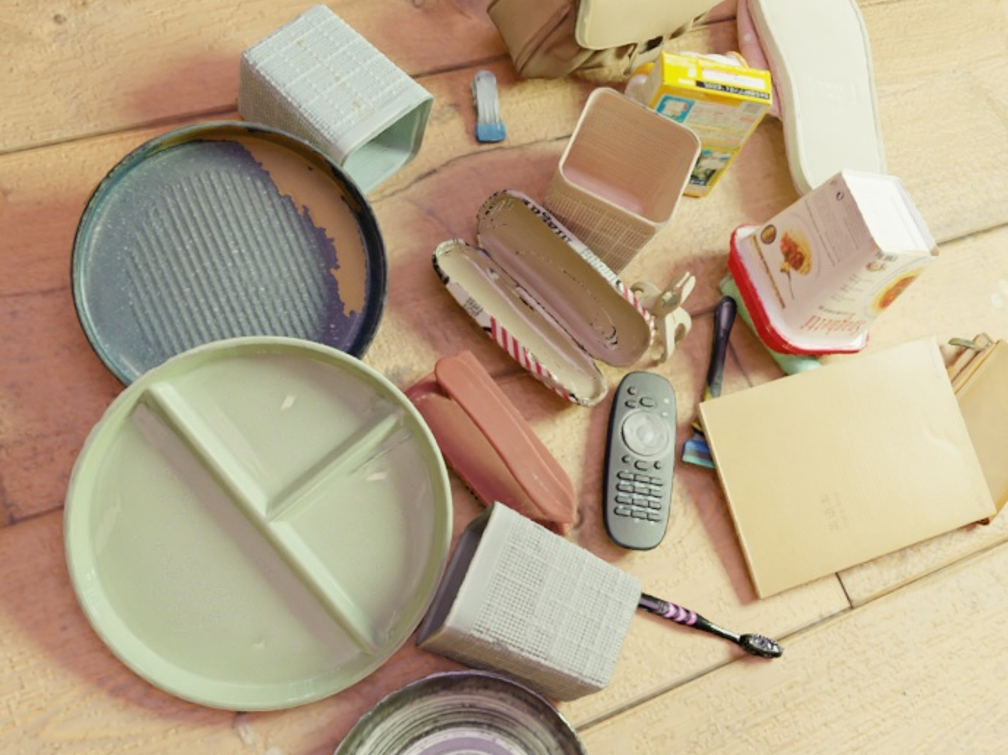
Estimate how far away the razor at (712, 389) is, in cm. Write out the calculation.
Edge pixels: (722, 297), (696, 467)
Physical span across the view ≈ 13.1 cm
Span in the image = sqrt((722 - 696)^2 + (467 - 297)^2) = 172 px
Focal length ≈ 1340 px
Depth = focal length * physical span / span in the image = 1340 * 13.1 / 172 = 102.1 cm
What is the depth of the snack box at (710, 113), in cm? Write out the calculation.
Edge pixels: (639, 66), (712, 190)
Physical span across the view ≈ 11.0 cm
Span in the image = sqrt((712 - 639)^2 + (190 - 66)^2) = 144 px
Depth = focal length * physical span / span in the image = 1340 * 11.0 / 144 = 102.4 cm
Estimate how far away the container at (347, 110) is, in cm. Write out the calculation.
Edge pixels: (258, 41), (406, 164)
Physical span across the view ≈ 13.8 cm
Span in the image = sqrt((406 - 258)^2 + (164 - 41)^2) = 192 px
Depth = focal length * physical span / span in the image = 1340 * 13.8 / 192 = 96.3 cm
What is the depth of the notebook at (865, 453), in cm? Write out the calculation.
Edge pixels: (727, 504), (966, 422)
Physical span across the view ≈ 19.1 cm
Span in the image = sqrt((966 - 727)^2 + (504 - 422)^2) = 253 px
Depth = focal length * physical span / span in the image = 1340 * 19.1 / 253 = 101.2 cm
